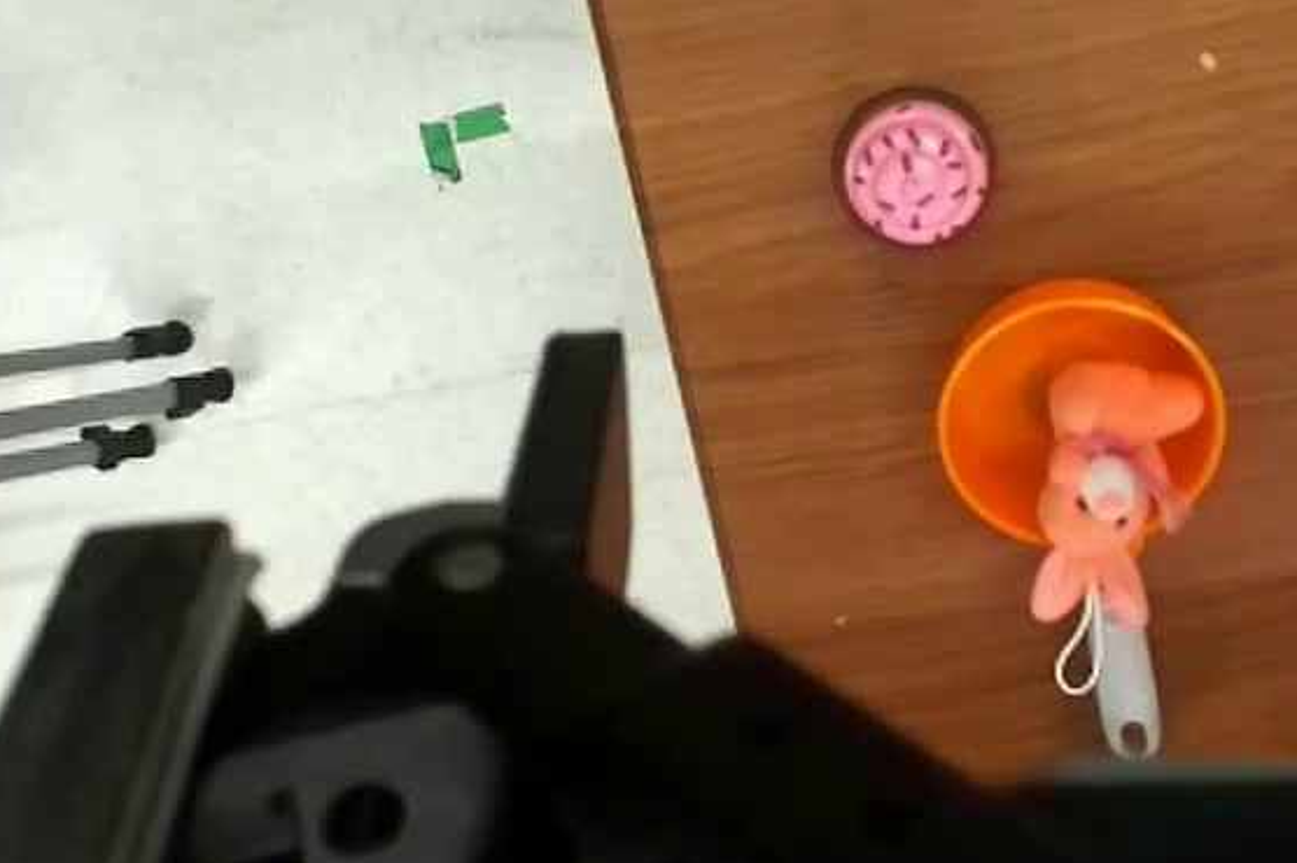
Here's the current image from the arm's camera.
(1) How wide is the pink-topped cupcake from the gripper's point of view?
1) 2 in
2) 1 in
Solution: 1)
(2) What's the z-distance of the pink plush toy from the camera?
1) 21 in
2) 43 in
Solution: 1)
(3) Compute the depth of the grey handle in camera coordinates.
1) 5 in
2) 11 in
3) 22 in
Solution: 3)
